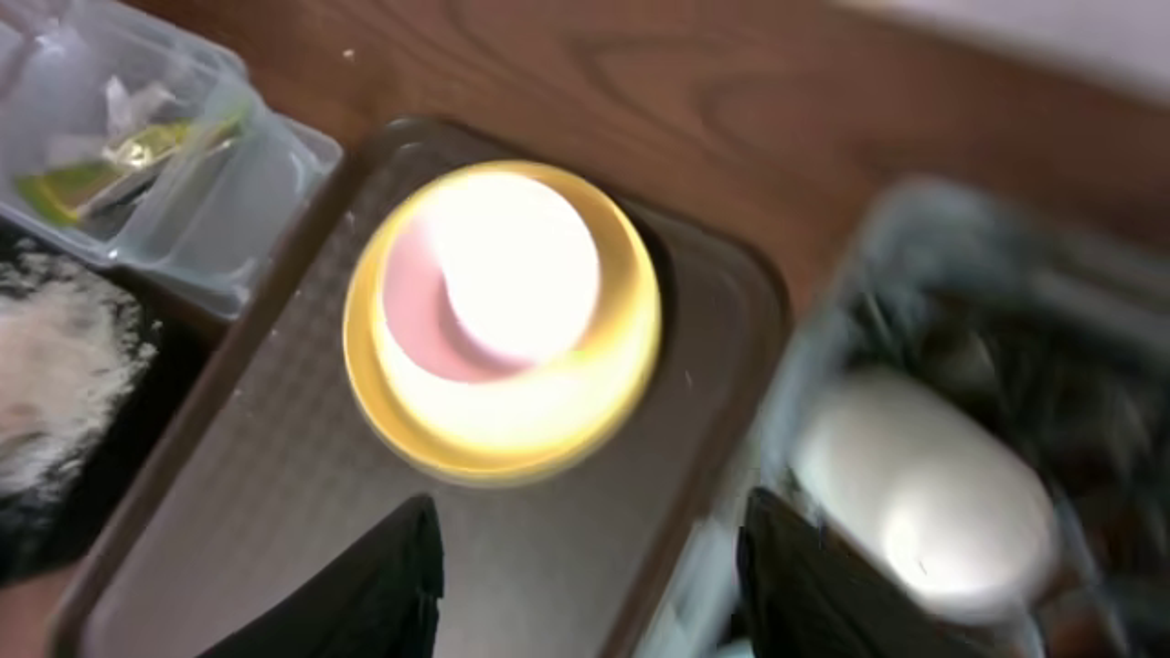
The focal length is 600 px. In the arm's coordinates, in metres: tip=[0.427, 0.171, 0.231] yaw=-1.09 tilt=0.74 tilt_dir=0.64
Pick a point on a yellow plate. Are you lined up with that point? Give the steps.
Yellow plate: at (598, 375)
Where the gripper would land if it went straight down: (642, 521)
Gap right in the image ≈ -0.023 m
Gap up in the image ≈ 0.079 m
Image right, in the arm's axes = (cos(yaw), sin(yaw)) = (cos(-1.09), sin(-1.09)) = (0.462, -0.887)
Image up, in the arm's axes = (-sin(yaw), cos(yaw)) = (0.887, 0.462)
Move = gap right × image right + gap up × image up = -0.023 × (0.462, -0.887) + 0.079 × (0.887, 0.462) = (0.059, 0.057) m
Target = tip + move = (0.427, 0.171) + (0.059, 0.057) = (0.486, 0.228) m
Distance to move = √(0.059² + 0.057²) = 0.082 m
Lined up (within 0.02 m)? 0.082 ≥ 0.02, so no
